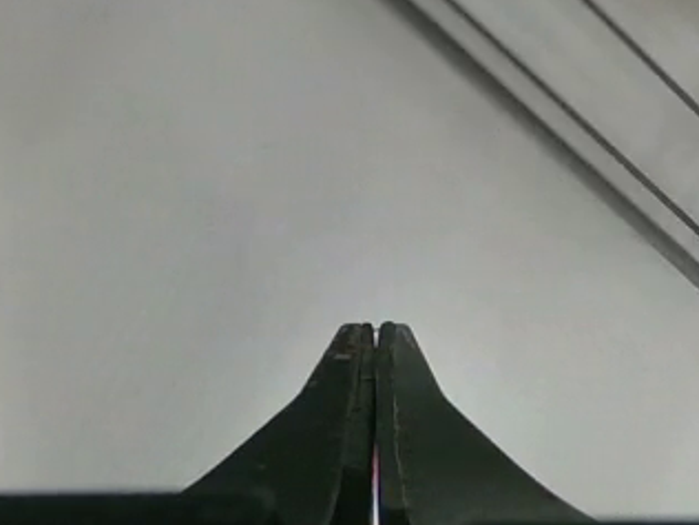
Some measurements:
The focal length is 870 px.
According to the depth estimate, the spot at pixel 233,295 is 27.7 centimeters from the camera.
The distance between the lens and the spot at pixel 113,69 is 25.8 centimeters.
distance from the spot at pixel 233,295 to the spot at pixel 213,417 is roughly 4.0 centimeters
